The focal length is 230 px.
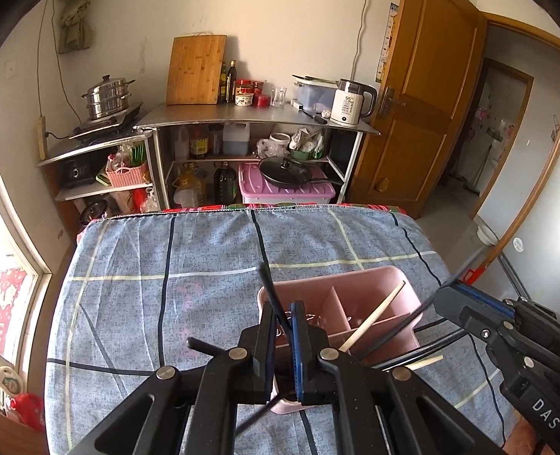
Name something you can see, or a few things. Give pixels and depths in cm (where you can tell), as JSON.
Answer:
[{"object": "wooden door", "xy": [422, 114], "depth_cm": 114.5}, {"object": "pink divided utensil holder", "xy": [365, 282], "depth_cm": 21.6}, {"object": "blue checked tablecloth", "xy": [212, 255], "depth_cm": 37.3}, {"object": "pale wooden chopstick", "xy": [380, 308]}, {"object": "black chopstick", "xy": [272, 289]}, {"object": "kettle", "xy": [351, 103], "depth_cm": 97.8}]

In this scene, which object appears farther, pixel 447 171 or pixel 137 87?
pixel 447 171

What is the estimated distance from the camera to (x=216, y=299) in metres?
0.313

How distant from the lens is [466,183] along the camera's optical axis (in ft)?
8.885

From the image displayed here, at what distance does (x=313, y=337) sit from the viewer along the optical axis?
8.7 cm

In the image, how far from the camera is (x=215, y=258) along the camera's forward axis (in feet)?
1.211

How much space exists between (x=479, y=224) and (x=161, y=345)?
294.6 cm

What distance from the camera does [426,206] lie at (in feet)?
6.868

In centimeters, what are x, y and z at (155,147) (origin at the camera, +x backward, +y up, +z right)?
(-93.7, 38.2, -57.6)

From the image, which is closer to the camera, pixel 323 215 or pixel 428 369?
pixel 428 369

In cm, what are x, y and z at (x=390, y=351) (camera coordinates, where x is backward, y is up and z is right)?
(-21.3, -13.6, 12.3)

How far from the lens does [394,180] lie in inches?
58.24

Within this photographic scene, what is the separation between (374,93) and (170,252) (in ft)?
3.698

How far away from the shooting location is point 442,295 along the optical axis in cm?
10.5

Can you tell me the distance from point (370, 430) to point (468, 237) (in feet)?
8.585

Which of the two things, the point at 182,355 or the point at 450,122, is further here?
the point at 450,122

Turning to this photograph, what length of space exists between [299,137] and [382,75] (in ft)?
2.066

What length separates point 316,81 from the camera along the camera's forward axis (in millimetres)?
1076
